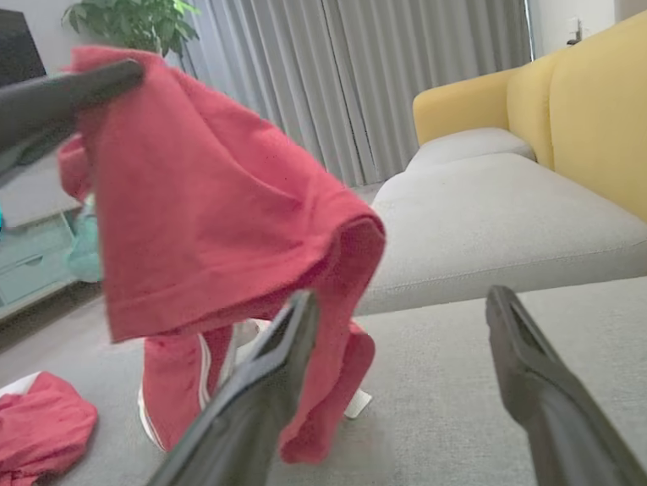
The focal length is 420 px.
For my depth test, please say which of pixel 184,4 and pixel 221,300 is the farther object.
Pixel 184,4 lies farther out.

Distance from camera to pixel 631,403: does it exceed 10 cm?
yep

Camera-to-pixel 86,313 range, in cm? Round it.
219 cm.

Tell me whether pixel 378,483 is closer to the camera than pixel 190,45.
yep

